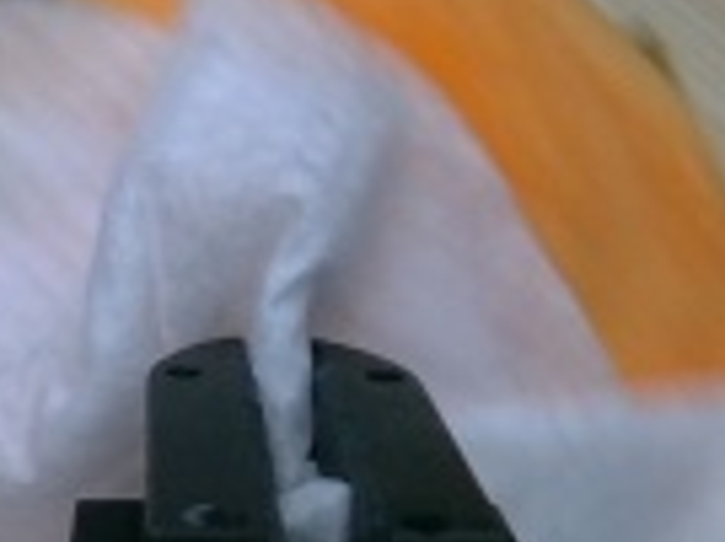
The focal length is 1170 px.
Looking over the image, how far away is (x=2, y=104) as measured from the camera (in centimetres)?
12.3

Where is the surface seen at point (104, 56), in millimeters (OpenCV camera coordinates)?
(-29, -24, 128)

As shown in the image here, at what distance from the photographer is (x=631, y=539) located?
0.106 meters

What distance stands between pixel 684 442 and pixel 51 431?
5.4cm

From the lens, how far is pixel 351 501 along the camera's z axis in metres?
0.083

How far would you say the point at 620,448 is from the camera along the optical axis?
10.5cm

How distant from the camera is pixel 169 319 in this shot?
106 millimetres

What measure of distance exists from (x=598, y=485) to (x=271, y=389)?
30 millimetres

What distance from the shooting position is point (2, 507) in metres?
0.098

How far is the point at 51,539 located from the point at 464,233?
49mm

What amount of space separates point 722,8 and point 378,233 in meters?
0.230

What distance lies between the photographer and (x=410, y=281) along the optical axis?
0.116 m

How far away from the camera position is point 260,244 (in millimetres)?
106

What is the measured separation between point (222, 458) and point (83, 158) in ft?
0.161

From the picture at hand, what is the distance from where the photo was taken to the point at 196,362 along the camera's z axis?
0.097m

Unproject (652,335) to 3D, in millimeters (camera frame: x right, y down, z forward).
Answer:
(28, 7, 122)

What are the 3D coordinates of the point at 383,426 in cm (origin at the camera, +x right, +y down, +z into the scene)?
(0.1, 1.2, 8.9)
